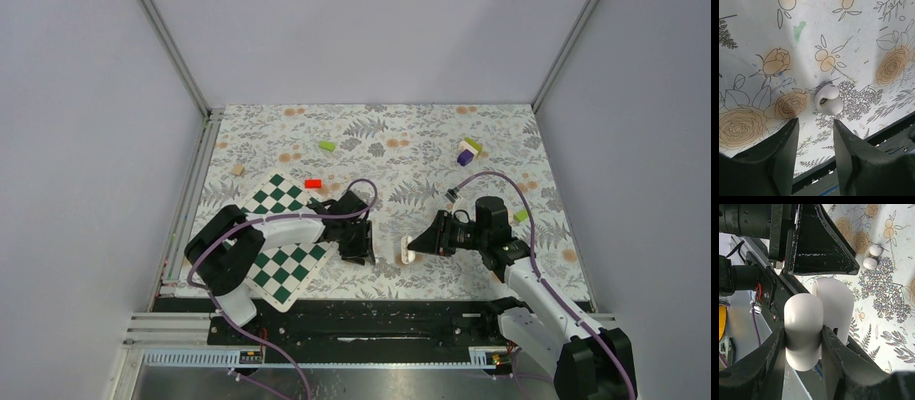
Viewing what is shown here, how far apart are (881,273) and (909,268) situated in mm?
36

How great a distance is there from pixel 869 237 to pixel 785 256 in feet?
0.351

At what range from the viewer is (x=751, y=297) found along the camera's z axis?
64.1 centimetres

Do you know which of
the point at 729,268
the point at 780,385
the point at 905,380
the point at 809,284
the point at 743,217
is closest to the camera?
the point at 905,380

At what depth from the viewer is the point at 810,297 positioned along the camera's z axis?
0.131m

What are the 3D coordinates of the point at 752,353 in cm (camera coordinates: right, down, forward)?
(-2.7, 2.2, 9.4)

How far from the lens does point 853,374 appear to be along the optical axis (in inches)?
2.77

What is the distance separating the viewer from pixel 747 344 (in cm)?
70.3

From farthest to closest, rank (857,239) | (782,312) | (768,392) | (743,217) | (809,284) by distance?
(782,312)
(809,284)
(857,239)
(743,217)
(768,392)

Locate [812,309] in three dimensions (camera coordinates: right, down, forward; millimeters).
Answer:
(-3, 4, 128)

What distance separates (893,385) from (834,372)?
0.043 m

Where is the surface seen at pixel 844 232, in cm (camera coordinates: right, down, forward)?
(3.7, -9.3, 30.7)

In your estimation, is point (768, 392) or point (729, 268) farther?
point (729, 268)

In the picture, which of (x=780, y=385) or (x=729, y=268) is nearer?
(x=780, y=385)

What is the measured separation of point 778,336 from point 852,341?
0.676 feet

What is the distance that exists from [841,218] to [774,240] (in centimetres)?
12.8

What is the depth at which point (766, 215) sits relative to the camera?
21.5cm

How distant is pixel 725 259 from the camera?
0.498m

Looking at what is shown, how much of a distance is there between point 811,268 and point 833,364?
18.0 centimetres

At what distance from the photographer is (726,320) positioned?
3.001 feet

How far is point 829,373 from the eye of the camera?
0.297 ft

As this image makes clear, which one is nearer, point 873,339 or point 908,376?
point 908,376

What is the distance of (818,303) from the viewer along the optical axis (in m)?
0.131
